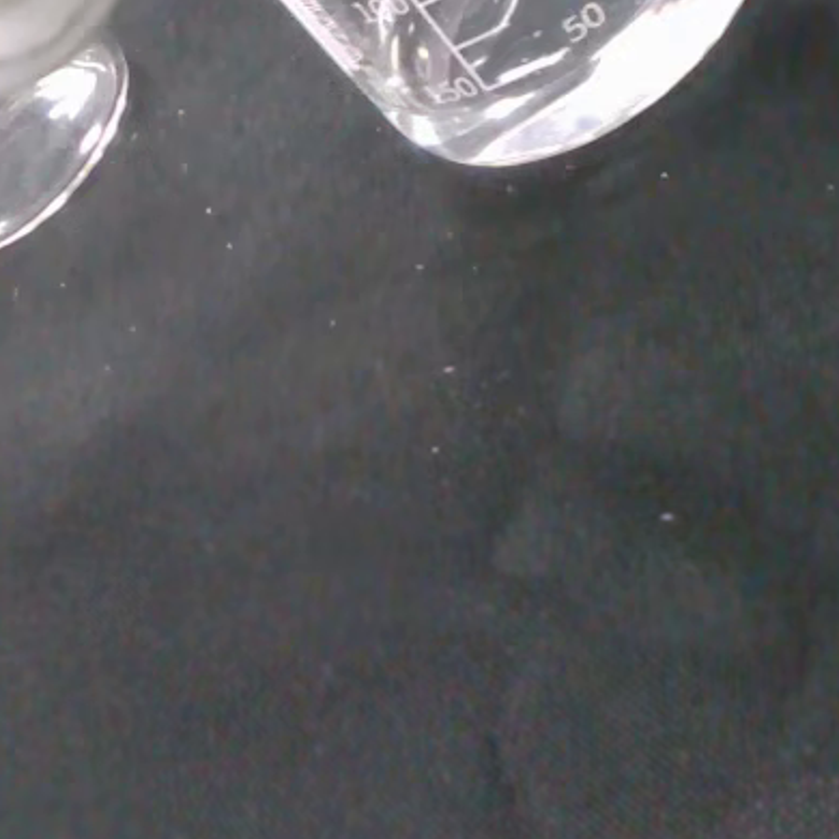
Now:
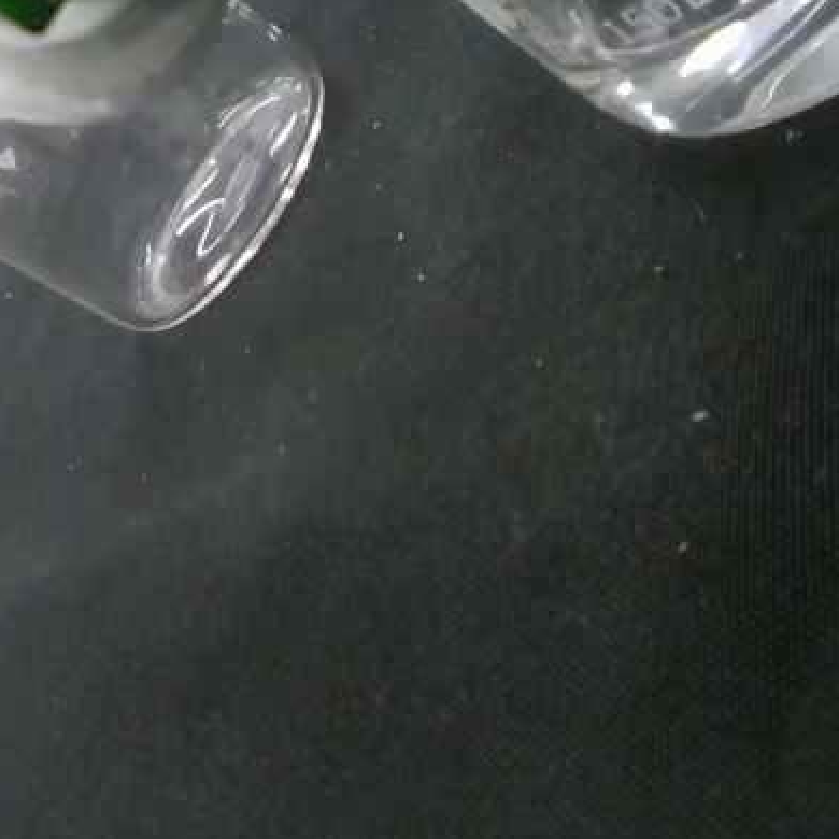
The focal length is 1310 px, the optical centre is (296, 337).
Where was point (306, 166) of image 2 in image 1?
[113, 136]
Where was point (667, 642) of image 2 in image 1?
[422, 508]
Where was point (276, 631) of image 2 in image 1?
[113, 502]
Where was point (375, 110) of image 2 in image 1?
[180, 101]
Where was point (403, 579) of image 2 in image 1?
[225, 467]
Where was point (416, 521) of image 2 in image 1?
[234, 427]
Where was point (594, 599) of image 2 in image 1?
[373, 482]
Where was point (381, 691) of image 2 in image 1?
[210, 542]
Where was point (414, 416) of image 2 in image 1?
[229, 351]
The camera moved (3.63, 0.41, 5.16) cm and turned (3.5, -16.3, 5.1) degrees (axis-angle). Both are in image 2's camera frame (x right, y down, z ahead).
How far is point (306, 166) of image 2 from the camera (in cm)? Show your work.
Match in image 1: (113, 136)
Lens distortion: small
Corrected for the turn = (113, 136) rotated by (-3.5, 16.3, -5.1) degrees = (474, 218)
Shift in x = 474 − 306 = 168 px
Pixels from centre = 474 − 296 = 178 px
Depth = (focal length × move right − pixels from centre × move ahead) ÷ shift = (1310 × 3.63 − 178 × 5.16) ÷ 168 = (4755.3 − 918.48) ÷ 168 = 3836.82 ÷ 168 = 22.8 cm
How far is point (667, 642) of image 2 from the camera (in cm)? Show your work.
Match in image 1: (422, 508)
Lens distortion: small
Corrected for the turn = (422, 508) rotated by (-3.5, 16.3, -5.1) degrees = (843, 576)
Shift in x = 843 − 667 = 176 px
Pixels from centre = 843 − 296 = 547 px
Depth = (focal length × move right − pixels from centre × move ahead) ÷ shift = (1310 × 3.63 − 547 × 5.16) ÷ 176 = (4755.3 − 2822.52) ÷ 176 = 1932.78 ÷ 176 = 11.0 cm
